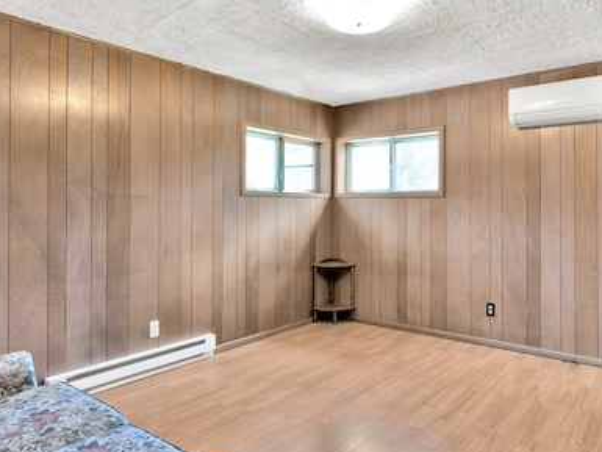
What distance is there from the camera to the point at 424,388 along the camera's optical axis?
307cm

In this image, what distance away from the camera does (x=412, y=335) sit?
431cm

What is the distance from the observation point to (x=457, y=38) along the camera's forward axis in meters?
2.84

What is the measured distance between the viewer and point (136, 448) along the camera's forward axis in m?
1.65

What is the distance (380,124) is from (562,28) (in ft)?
6.92

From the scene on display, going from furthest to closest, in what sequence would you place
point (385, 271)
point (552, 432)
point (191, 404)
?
point (385, 271)
point (191, 404)
point (552, 432)

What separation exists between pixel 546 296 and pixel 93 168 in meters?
3.51

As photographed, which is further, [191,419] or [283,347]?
[283,347]

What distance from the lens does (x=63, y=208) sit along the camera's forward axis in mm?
2987

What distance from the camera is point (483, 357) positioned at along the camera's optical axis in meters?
3.63

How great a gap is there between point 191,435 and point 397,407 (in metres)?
1.19

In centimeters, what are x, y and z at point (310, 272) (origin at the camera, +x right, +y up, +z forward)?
(12, -48, 483)

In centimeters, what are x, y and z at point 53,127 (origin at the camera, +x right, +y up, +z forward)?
(-152, 62, 292)

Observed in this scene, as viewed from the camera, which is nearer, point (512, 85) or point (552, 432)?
point (552, 432)

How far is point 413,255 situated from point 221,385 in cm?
215

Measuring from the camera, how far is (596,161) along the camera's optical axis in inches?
129

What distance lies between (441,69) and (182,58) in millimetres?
2016

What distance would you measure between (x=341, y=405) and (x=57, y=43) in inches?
112

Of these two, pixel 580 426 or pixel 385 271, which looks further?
pixel 385 271

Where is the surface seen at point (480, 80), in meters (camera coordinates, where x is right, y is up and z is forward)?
(1.58, 1.27, 3.80)

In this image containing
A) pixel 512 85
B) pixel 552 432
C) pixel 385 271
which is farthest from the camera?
pixel 385 271

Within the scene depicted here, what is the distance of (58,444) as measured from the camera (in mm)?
1738

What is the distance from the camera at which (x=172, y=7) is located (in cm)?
250
